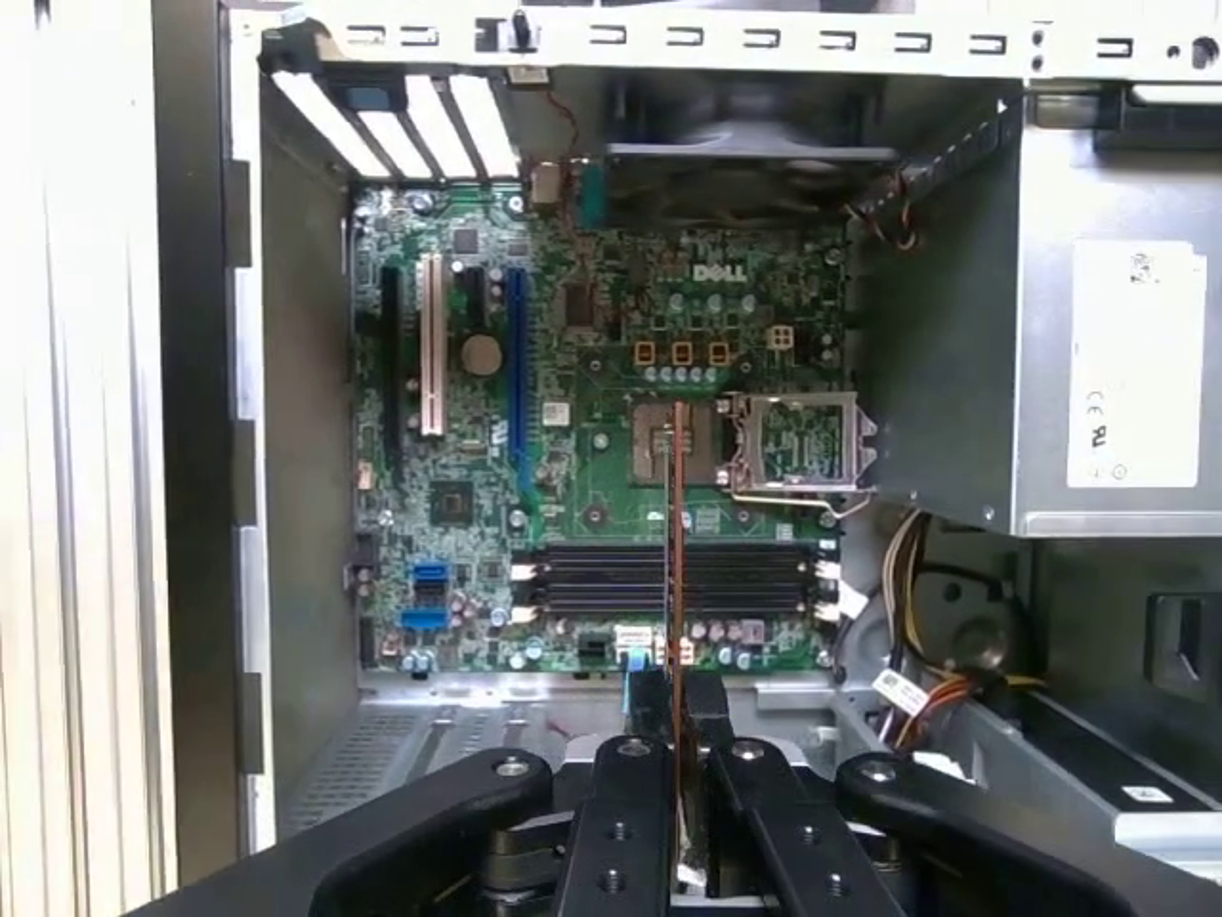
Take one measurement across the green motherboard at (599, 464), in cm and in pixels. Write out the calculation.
True size ≈ 22.0 cm
Edge pixels: (599, 230), (599, 669)
Apparent size = 669 - 230 = 439 px
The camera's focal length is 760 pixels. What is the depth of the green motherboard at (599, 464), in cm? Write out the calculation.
Depth = focal length × true size / apparent size = 760 × 22.0 / 439 = 38.1 cm
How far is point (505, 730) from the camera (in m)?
0.360
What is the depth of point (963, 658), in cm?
39.8
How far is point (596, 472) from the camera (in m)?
0.378
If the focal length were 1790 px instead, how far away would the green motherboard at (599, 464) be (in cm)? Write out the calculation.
Depth = focal length × true size / apparent size = 1790 × 22.0 / 439 = 89.7 cm
